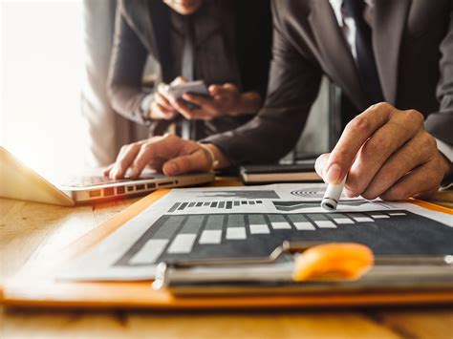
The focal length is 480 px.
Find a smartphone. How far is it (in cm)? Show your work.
Pixel: (190, 90)
Edge pixels: (168, 92), (208, 91)
Size in the image = √((208 - 168)² + (92 - 91)²) = 40 px
Physical size ≈ 8.4 cm
Distance from the camera = focal length · physical size / size in the image = 480 · 8.4 / 40 = 100.8 cm
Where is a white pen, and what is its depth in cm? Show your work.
Pixel: (333, 196)
Edge pixels: (325, 209), (344, 176)
Size in the image = √((344 - 325)² + (209 - 176)²) = 38 px
Physical size ≈ 3.5 cm
Distance from the camera = focal length · physical size / size in the image = 480 · 3.5 / 38 = 44.2 cm
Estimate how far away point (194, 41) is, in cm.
129.9
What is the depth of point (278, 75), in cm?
104.7
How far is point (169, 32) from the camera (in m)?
1.341
